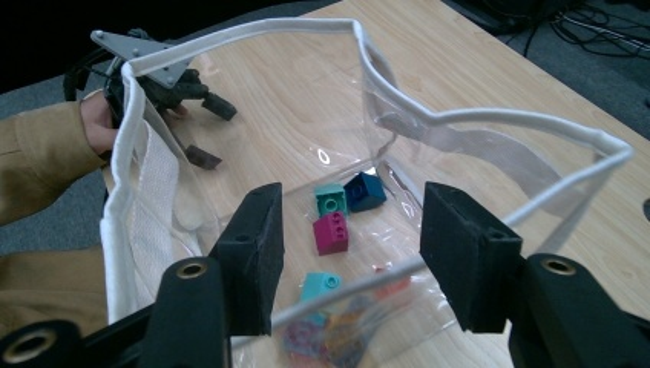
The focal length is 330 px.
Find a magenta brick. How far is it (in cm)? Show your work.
Pixel: (330, 226)
Edges: (328, 214), (334, 252)
Apparent size = √((334 − 328)² + (252 − 214)²) = 38 px
True size ≈ 3.8 cm
Distance from the camera = focal length × true size / apparent size = 330 × 3.8 / 38 = 33.0 cm
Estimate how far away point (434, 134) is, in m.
0.23
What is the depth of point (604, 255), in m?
0.34
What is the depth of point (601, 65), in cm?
145.9
